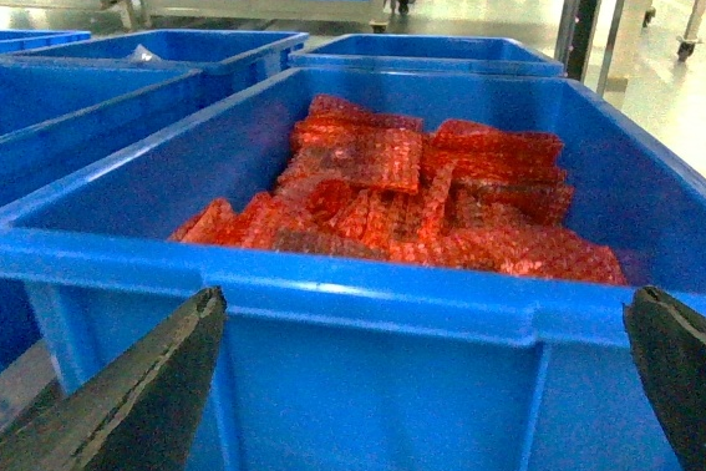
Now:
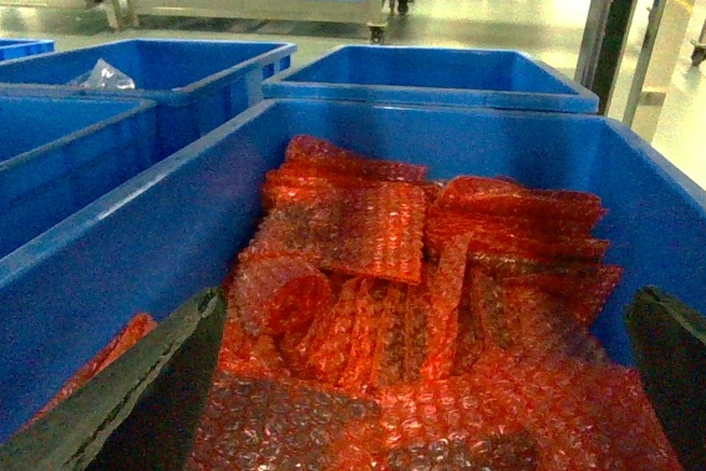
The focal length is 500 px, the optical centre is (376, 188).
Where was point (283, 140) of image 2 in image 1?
[306, 99]
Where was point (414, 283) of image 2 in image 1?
[412, 193]
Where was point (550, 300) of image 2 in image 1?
[519, 213]
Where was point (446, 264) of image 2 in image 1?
[437, 180]
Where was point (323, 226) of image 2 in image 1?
[341, 158]
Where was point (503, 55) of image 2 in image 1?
[493, 42]
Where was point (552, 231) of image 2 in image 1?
[521, 163]
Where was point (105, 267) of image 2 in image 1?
[196, 159]
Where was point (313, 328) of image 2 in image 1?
[339, 212]
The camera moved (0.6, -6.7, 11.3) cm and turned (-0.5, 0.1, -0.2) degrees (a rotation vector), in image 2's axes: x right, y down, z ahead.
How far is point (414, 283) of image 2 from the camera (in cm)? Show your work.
Match in image 1: (412, 193)
Lens distortion: small
With the camera's turn undone = (412, 193) rotated by (0.5, -0.1, 0.2) degrees = (411, 189)
Parallax in y = 189 − 283 = -94 px
Pixels from centre = 189 − 188 = 1 px
Depth = (focal length × move down − pixels from centre × move ahead) / parallax = (500 × (-6.7) − 1 × 11.3) / (-94) = (-3350 − 11.3) / (-94) = -3361.3 / (-94) = 35.8 cm
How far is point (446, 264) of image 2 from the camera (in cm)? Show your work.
Match in image 1: (437, 180)
Lens distortion: small
With the camera's turn undone = (437, 180) rotated by (0.5, -0.1, 0.2) degrees = (436, 176)
Parallax in y = 176 − 264 = -88 px
Pixels from centre = 176 − 188 = -12 px
Depth = (focal length × move down − pixels from centre × move ahead) / parallax = (500 × (-6.7) − (-12) × 11.3) / (-88) = (-3350 − (-135.6)) / (-88) = -3214.4 / (-88) = 36.5 cm
